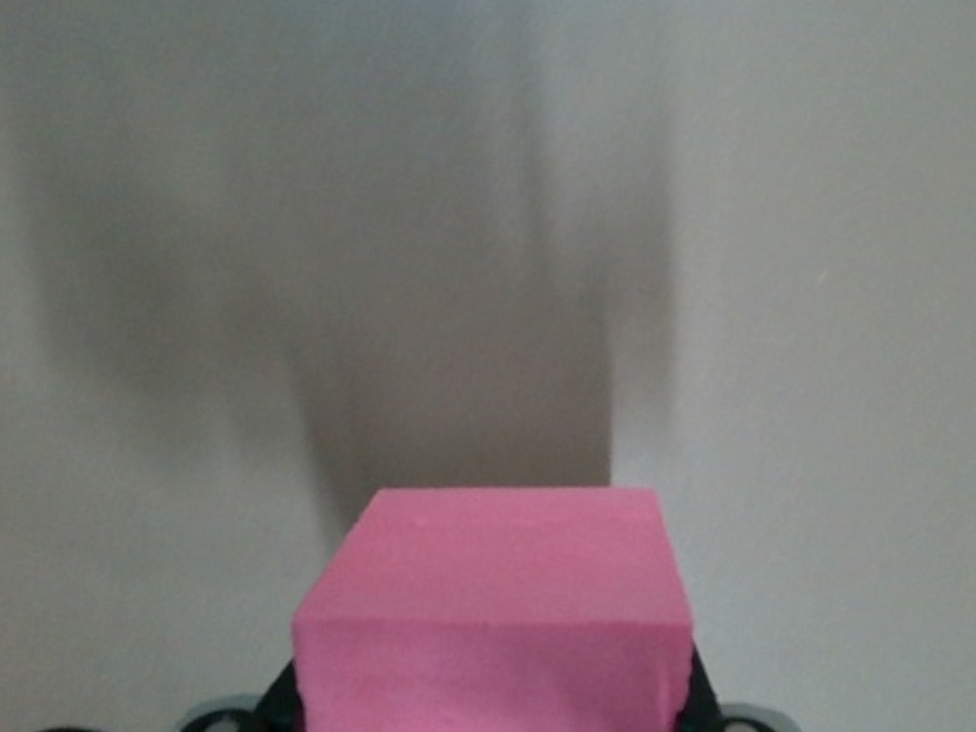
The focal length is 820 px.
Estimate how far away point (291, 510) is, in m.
0.198
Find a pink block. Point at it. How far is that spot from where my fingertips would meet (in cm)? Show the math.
Where the fingertips would meet: pixel (504, 683), depth ≈ 16.4 cm
Pink block: pixel (495, 638), depth ≈ 11.4 cm
Ahead = object depth − fingertip depth = 11.4 − 16.4 = -5.0 cm
Right of the fingertips ≈ 0.2 cm
Down from the fingertips ≈ -2.5 cm
Distance = √(ahead² + right² + down²) = √((-5.0)² + 0.2² + (-2.5)²) = 5.6 cm
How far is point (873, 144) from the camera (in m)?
0.195
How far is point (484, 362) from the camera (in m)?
0.196
